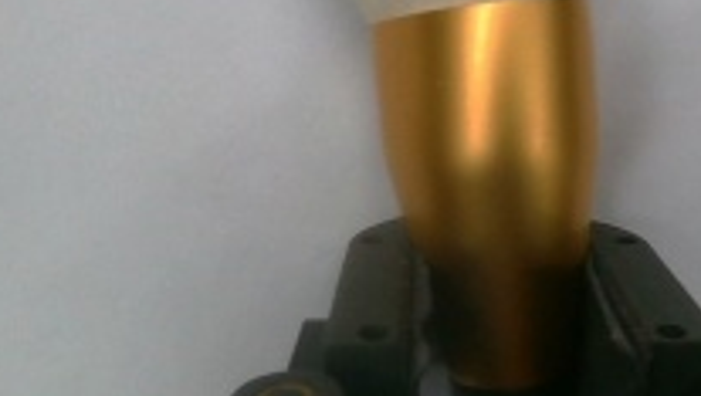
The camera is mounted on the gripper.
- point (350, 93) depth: 0.104 m
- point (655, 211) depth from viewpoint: 0.103 m
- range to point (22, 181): 0.108 m
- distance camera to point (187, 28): 0.104 m
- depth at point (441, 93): 0.072 m
